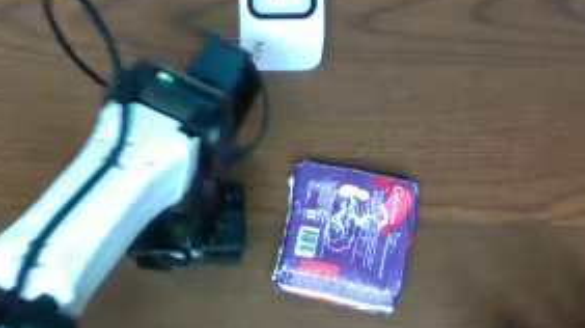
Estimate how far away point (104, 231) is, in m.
0.539
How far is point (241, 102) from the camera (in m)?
0.724
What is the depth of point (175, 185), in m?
0.613
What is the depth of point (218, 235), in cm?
78.4
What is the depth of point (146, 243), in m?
0.785
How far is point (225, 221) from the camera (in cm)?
78.9
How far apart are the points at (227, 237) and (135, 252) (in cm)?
7.6
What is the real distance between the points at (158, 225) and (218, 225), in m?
0.055
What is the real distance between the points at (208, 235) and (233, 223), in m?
0.024
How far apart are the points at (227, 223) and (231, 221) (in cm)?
0.4
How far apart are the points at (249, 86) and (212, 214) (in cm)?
10.6
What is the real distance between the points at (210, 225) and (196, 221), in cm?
2.7
